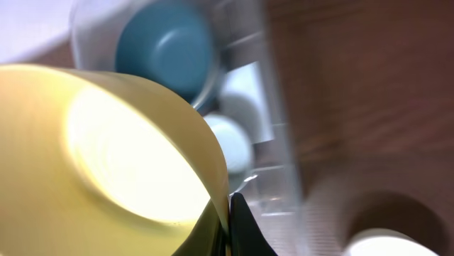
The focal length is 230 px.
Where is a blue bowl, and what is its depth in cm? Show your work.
Position in the image: (164, 50)
Endpoints: (125, 26), (213, 63)
Size in pixels = √((213 - 125)² + (63 - 26)²) = 95 px
Actual size ≈ 14.2 cm
Distance = focal length · actual size / size in pixels = 230 · 14.2 / 95 = 34.4 cm
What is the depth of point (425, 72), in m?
0.275
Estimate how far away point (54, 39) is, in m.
0.524
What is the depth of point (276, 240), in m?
0.363
